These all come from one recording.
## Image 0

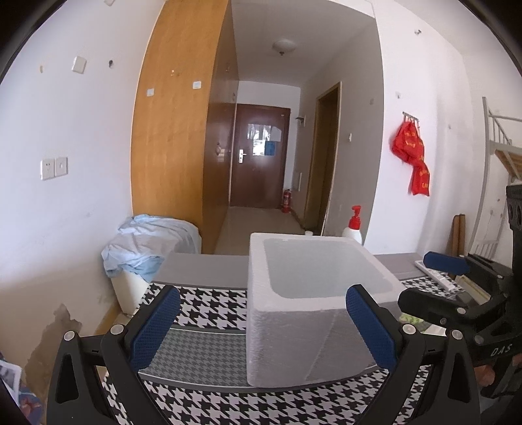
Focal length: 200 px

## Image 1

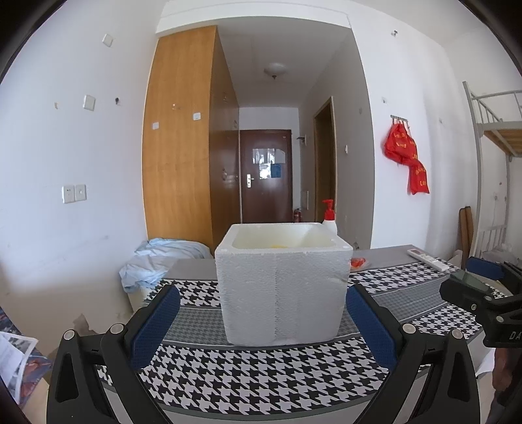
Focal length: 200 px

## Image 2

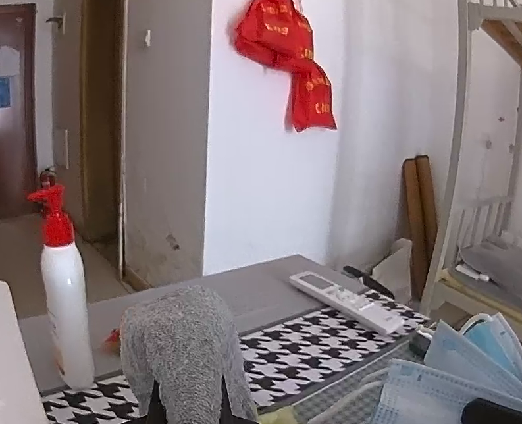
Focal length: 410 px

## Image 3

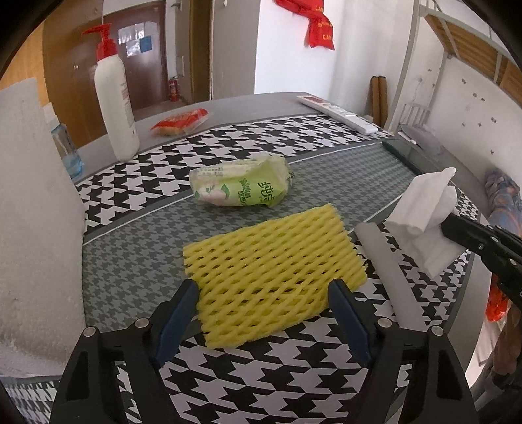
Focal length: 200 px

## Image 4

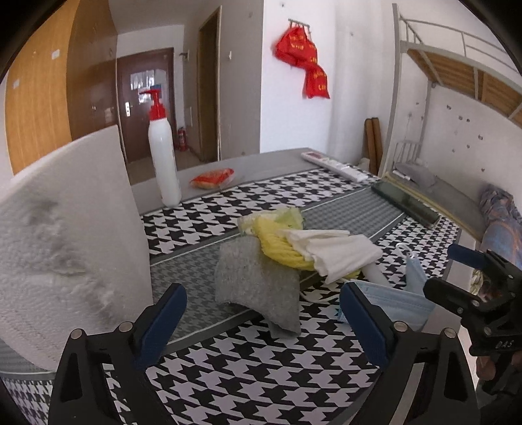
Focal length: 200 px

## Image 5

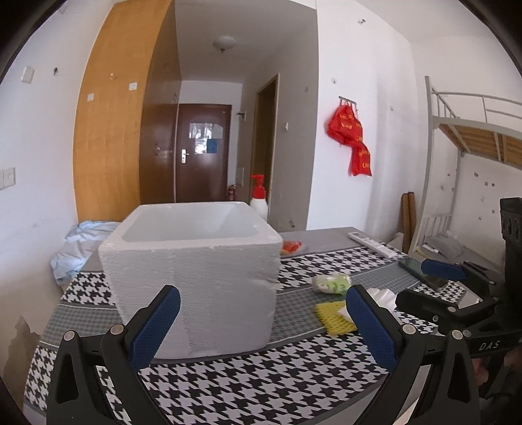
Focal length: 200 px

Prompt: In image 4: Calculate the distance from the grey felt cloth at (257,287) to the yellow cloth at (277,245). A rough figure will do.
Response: Around 42 millimeters.

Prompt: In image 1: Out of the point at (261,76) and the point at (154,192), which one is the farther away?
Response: The point at (261,76) sits farther back.

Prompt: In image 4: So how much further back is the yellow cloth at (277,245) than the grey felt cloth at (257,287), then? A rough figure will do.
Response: Just about 27 millimeters.

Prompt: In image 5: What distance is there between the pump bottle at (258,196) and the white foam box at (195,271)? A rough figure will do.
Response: That's roughly 297 millimeters.

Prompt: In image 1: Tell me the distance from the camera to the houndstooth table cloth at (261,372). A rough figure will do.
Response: Roughly 227 millimeters.

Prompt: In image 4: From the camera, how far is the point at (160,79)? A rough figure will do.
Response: Approximately 2443 millimeters.

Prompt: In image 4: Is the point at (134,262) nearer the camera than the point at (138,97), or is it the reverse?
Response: That's the point at (134,262).

